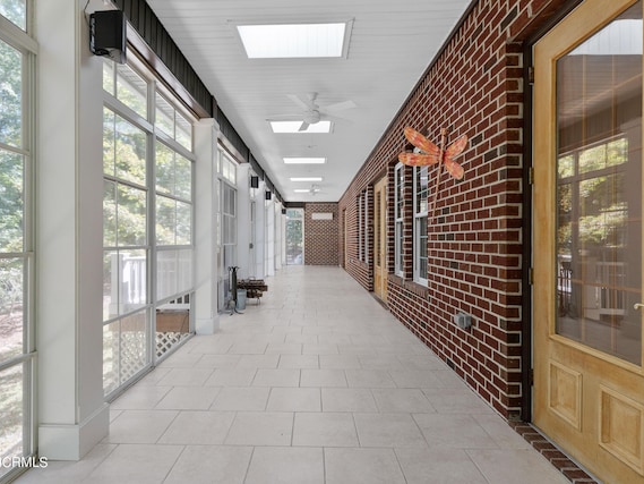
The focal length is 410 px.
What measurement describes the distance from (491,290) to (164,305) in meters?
2.82

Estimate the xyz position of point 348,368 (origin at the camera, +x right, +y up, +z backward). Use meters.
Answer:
(0.22, -1.08, -3.55)

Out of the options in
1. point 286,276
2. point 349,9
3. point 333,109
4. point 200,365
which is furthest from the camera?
point 286,276

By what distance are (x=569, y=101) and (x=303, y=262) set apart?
1586 centimetres

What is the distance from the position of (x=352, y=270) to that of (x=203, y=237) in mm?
7677

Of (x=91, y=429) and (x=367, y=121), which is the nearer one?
(x=91, y=429)

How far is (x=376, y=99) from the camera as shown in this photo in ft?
16.3

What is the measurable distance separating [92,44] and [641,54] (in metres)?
2.56

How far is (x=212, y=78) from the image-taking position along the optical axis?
4.32 metres

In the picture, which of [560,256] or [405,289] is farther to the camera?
[405,289]

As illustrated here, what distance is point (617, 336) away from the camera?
184cm

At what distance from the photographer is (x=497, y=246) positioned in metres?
2.65

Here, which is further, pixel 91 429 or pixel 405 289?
pixel 405 289

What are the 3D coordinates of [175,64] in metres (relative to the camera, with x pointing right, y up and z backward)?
(-1.27, 1.54, -3.57)

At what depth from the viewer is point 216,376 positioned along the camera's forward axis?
331 cm

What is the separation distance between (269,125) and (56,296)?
4562 millimetres

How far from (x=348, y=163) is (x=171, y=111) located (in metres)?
5.46

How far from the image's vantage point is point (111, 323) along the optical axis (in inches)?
110

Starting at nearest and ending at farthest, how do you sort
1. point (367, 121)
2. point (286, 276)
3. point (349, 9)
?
point (349, 9) < point (367, 121) < point (286, 276)

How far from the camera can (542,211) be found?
7.77 feet

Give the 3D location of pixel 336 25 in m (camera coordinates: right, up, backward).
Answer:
(0.12, 1.76, -3.38)

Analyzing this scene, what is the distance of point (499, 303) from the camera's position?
262cm

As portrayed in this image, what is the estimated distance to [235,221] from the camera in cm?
771
